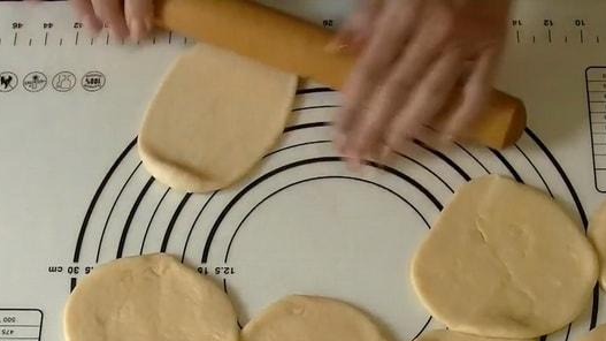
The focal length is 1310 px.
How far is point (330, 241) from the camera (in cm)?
77.5
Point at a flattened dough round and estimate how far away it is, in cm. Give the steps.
Position in the image: (504, 263)
Edge pixels: (416, 254), (596, 272)
Size in pixels = √((596 - 416)² + (272 - 254)²) = 181 px
Physical size ≈ 10.4 cm
Depth = focal length × physical size / size in pixels = 1310 × 10.4 / 181 = 75.3 cm
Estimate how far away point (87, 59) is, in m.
0.829
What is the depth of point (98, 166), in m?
0.797
